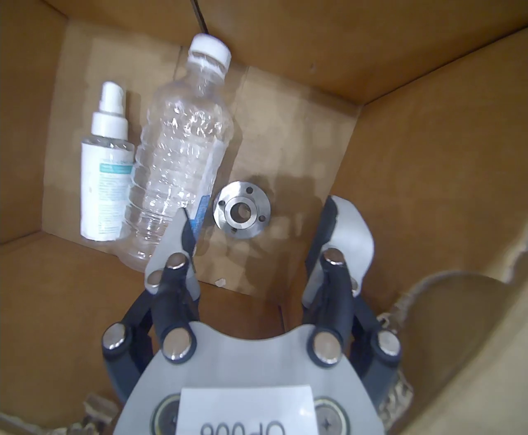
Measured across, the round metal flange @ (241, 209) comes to 57 mm.
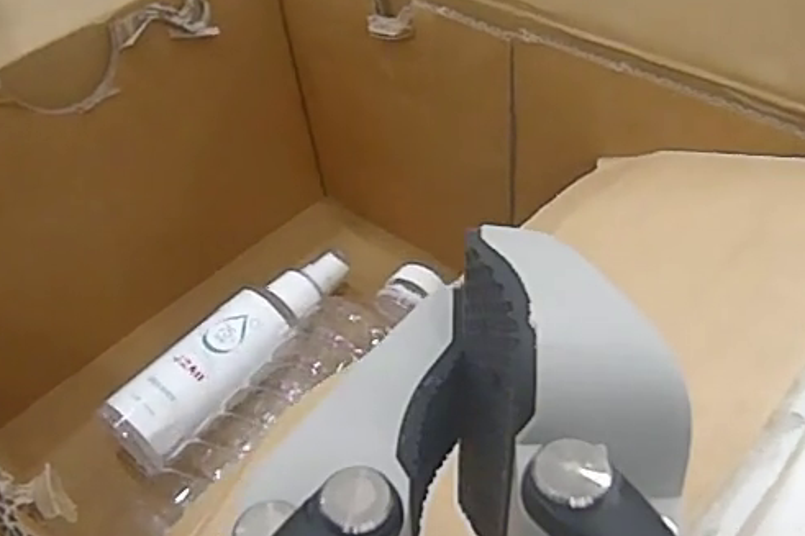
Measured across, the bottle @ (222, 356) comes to 37 mm.
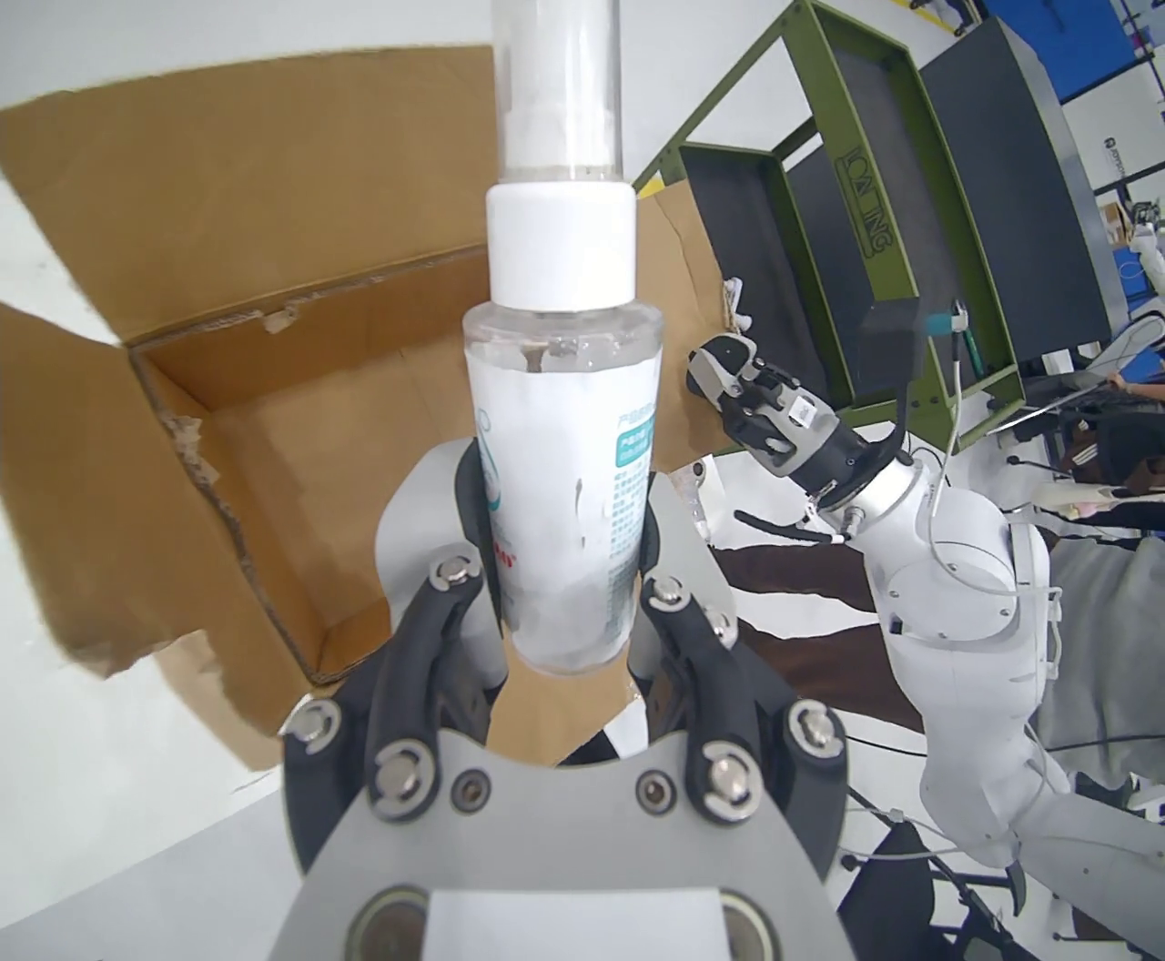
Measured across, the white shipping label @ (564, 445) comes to 36 mm.
